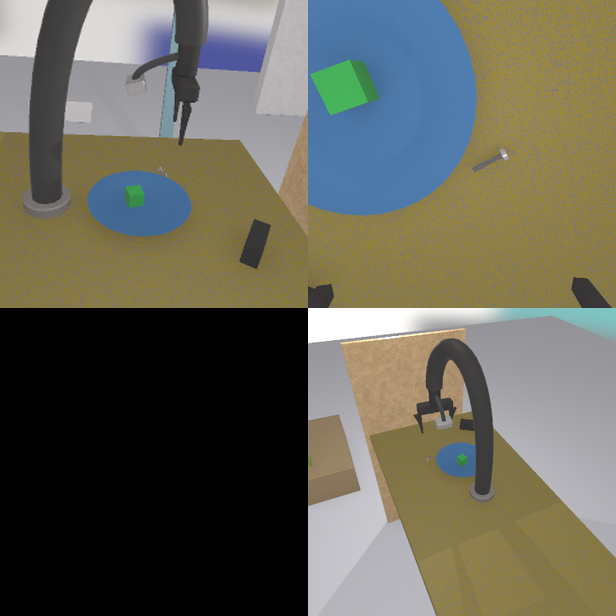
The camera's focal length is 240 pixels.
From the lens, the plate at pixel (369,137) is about 21 cm away.
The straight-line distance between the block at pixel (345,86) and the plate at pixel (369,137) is 5 cm.
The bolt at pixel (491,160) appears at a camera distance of 22 cm.
